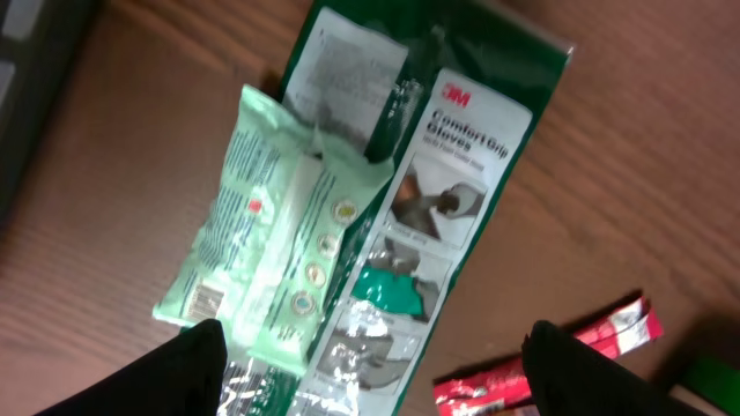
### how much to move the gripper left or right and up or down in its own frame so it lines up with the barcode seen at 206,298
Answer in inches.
To line the gripper up with the barcode seen at 206,298 in its own frame, it should move 3.2 inches to the left and 1.9 inches down.

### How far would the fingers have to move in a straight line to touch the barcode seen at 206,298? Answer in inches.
The distance separating the barcode seen at 206,298 from the fingertips is 4.7 inches.

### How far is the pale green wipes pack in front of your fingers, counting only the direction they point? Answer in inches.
In the gripper's forward direction, the gap from the tips to the pale green wipes pack measures 3.5 inches.

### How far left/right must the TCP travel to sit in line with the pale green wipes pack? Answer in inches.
The sideways correction needed to align the end effector with the pale green wipes pack is 1.4 inches to the left.

